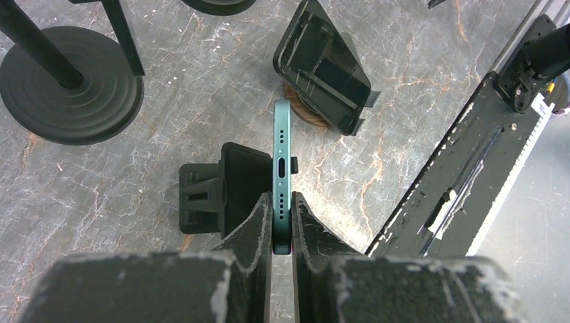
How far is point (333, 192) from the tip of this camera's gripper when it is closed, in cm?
20.2

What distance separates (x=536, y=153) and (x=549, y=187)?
5.7 cm

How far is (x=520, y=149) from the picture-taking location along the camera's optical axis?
44.3 centimetres

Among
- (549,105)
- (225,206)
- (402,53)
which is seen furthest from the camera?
(549,105)

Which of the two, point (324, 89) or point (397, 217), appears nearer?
point (324, 89)

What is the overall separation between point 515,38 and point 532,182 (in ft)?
0.794

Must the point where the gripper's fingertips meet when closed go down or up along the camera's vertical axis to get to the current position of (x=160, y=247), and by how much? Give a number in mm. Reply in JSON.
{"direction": "down", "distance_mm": 63}

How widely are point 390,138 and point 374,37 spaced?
14.1 cm

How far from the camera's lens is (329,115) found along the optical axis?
0.978 feet

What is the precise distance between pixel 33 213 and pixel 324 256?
0.296 m

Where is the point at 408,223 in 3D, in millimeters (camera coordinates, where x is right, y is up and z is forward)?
(151, -77, 368)

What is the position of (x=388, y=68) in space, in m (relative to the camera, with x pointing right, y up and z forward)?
(0.134, 0.128, 0.393)

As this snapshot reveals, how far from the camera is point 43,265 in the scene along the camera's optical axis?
251 millimetres

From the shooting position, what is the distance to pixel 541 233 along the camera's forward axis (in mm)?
432

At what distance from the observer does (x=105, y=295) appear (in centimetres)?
3.2

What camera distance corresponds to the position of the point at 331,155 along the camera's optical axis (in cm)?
34.8

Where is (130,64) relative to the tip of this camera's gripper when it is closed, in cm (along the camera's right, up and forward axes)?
(-10.0, 8.1, 3.5)

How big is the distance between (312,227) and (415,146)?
336 mm

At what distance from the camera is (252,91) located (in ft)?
1.084

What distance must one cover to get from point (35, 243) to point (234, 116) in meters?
0.214

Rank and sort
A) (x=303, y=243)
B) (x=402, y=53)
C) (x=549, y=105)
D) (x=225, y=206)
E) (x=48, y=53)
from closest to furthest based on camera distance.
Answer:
(x=303, y=243)
(x=225, y=206)
(x=48, y=53)
(x=402, y=53)
(x=549, y=105)

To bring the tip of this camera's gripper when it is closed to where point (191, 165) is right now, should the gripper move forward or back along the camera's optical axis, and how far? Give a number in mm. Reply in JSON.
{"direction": "forward", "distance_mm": 124}

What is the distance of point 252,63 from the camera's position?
0.335 m

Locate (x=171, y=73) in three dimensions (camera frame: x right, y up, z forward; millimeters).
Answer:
(-125, 95, 306)

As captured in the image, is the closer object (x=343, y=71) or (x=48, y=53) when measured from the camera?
(x=48, y=53)

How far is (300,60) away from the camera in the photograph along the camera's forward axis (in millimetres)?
246
